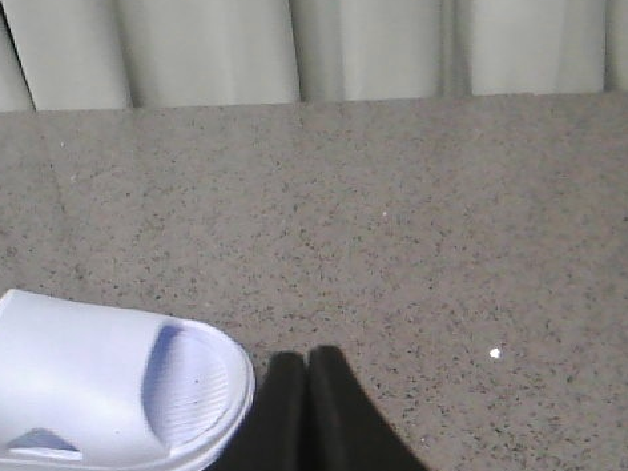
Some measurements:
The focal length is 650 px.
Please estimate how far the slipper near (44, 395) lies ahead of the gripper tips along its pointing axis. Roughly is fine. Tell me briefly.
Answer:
Looking down the gripper's axis, the fingertips are behind the slipper near (44, 395) by 14 centimeters.
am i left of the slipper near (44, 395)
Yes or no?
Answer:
no
